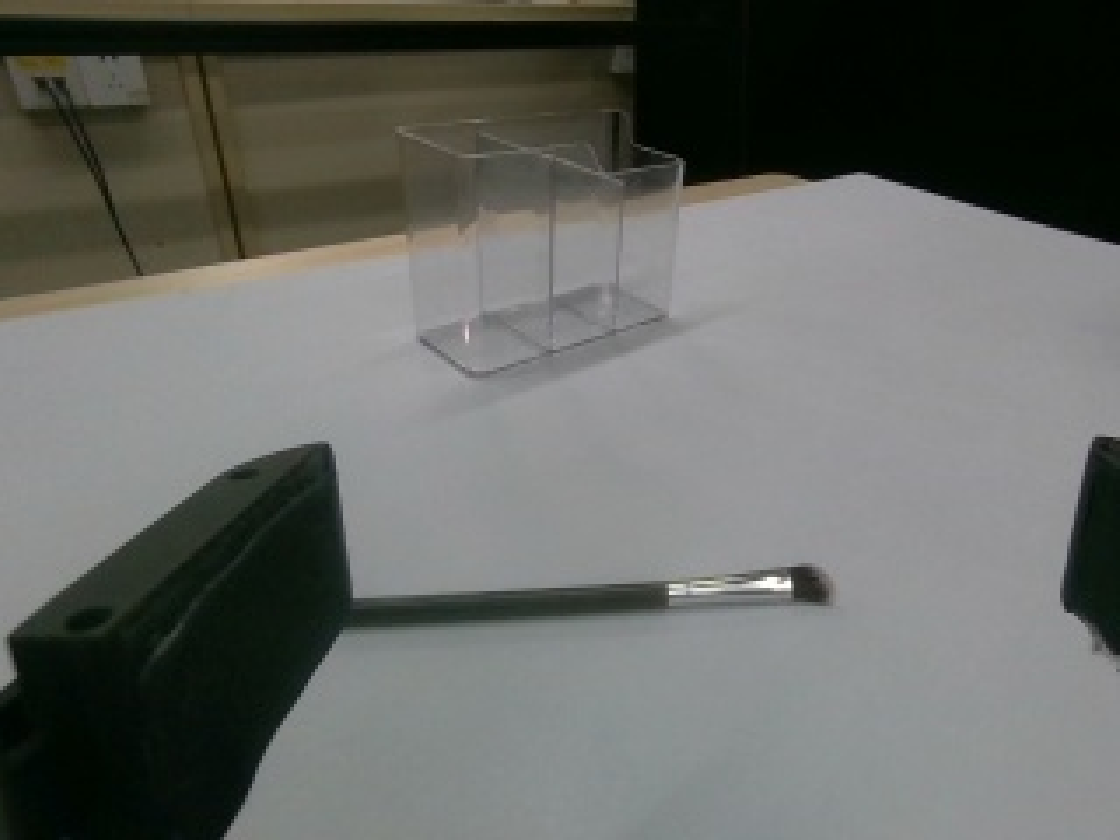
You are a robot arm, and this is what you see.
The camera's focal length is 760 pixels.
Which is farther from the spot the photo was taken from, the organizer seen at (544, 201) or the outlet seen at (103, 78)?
the outlet

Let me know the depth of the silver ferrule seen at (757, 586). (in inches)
Somewhere near 9.6 in.

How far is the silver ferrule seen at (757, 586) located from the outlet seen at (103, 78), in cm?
Looks like 137.9 cm.

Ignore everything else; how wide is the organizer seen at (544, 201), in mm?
That'd be about 130 mm.

